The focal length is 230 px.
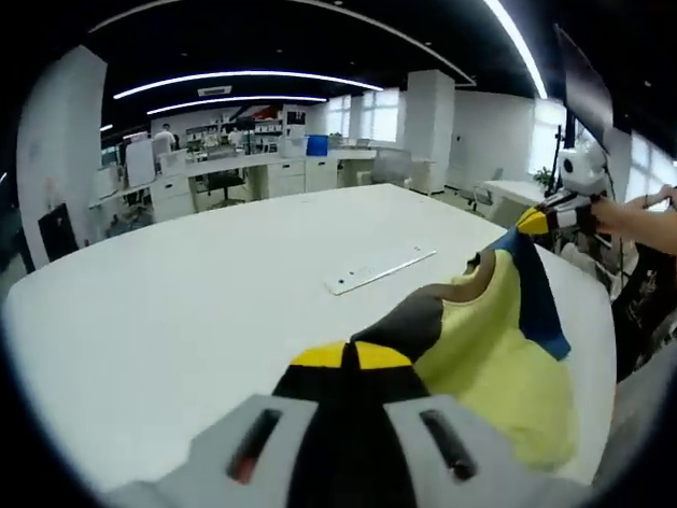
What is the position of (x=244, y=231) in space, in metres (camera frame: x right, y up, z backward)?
(-0.264, 0.061, -0.600)

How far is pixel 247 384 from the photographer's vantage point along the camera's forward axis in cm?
22.8

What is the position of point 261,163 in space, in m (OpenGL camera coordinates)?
(-0.772, 0.889, -2.026)

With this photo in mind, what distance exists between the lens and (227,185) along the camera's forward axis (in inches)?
112.53

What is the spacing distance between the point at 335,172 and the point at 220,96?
5.139m

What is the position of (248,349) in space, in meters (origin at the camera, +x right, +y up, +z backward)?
(-0.125, -0.132, -0.277)

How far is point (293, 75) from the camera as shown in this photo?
3.947 m

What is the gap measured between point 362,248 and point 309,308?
232 millimetres

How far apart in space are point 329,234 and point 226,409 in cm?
48.5

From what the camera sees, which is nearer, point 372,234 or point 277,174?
point 372,234

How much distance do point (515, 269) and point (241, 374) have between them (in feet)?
1.239

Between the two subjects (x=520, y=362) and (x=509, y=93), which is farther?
(x=509, y=93)

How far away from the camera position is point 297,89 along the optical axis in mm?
5432

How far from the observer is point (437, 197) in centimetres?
416.9

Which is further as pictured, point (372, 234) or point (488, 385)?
point (372, 234)

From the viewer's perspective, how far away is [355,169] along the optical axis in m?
3.202

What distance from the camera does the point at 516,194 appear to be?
5.432 feet

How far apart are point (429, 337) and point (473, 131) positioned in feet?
18.495

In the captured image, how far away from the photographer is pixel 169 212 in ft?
5.328

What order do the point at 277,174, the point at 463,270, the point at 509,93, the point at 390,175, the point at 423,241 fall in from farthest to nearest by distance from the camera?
the point at 509,93
the point at 390,175
the point at 277,174
the point at 423,241
the point at 463,270

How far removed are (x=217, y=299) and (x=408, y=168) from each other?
2.669 meters

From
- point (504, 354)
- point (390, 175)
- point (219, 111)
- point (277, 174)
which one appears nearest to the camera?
point (504, 354)

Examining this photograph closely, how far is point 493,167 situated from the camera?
3868 millimetres
